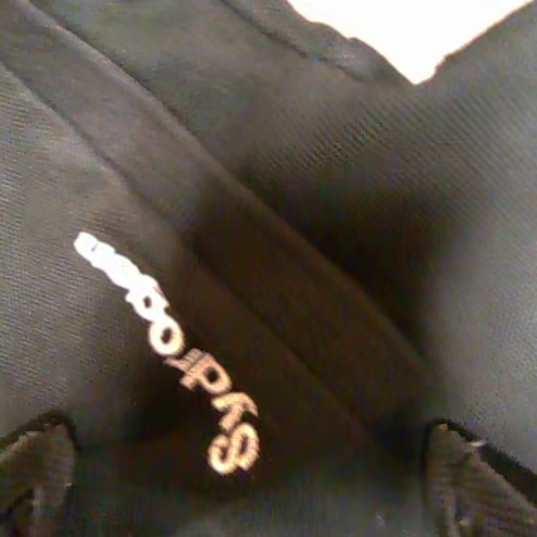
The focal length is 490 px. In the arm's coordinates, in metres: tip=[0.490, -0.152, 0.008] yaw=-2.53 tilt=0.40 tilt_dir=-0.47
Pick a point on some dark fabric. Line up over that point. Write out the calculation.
Dark fabric: at (472, 217)
Going straight down, the gripper lands at: (254, 420)
Error right in the picture ≈ 0.042 m
Error up in the picture ≈ 0.045 m
Picture right, in the arm's axes = (cos(yaw), sin(yaw)) = (cos(-2.53), sin(-2.53)) = (-0.819, -0.574)
Picture up, in the arm's axes = (-sin(yaw), cos(yaw)) = (0.574, -0.819)
Move = error right * picture right + error up * picture up = 0.042 * (-0.819, -0.574) + 0.045 * (0.574, -0.819) = (-0.009, -0.061) m
New position = tip + move = (0.490, -0.152) + (-0.009, -0.061) = (0.481, -0.213) m
Distance to move = sqrt((-0.009)^2 + (-0.061)^2) = 0.062 m
Lined up before the move (within 0.02 m)? 0.062 >= 0.02, so no
